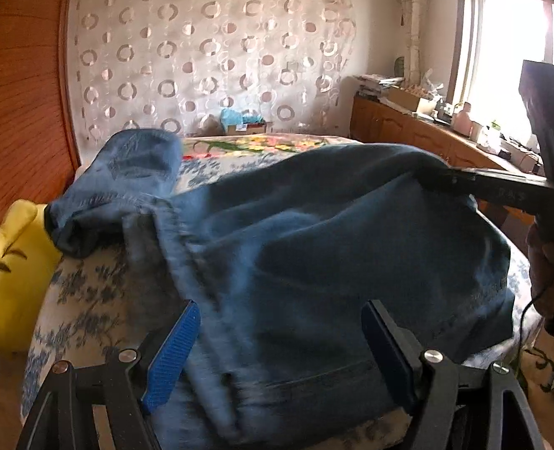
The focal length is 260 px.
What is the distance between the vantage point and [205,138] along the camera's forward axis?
1.279 metres

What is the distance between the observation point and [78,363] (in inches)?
5.38

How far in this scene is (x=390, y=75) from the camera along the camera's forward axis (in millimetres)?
1971

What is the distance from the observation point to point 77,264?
0.220m

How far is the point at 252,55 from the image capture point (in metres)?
1.651

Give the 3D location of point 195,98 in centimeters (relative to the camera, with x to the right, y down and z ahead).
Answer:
(-60.6, -95.6, 171.6)

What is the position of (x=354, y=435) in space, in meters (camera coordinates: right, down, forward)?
(0.048, 0.130, 0.117)

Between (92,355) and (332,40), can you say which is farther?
(332,40)

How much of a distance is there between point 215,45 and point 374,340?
2.037 m

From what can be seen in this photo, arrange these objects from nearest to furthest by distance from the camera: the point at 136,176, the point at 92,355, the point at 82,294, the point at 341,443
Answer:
the point at 341,443
the point at 92,355
the point at 82,294
the point at 136,176

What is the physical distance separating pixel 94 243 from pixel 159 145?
0.204 meters

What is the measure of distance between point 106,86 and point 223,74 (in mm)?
907

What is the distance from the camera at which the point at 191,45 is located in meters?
1.472

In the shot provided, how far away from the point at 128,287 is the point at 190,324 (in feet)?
0.485

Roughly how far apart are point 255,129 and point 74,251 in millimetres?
1740

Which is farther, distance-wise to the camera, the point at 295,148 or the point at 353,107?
the point at 353,107

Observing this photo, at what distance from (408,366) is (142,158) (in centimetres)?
40.0

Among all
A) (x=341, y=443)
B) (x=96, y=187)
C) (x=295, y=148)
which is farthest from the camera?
(x=295, y=148)

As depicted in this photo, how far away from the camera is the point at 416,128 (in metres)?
1.498

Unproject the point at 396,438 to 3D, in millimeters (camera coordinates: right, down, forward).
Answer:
(81, 142, 116)

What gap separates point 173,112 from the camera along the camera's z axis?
1.720 metres

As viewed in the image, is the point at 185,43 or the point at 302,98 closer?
the point at 185,43

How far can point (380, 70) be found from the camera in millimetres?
1932
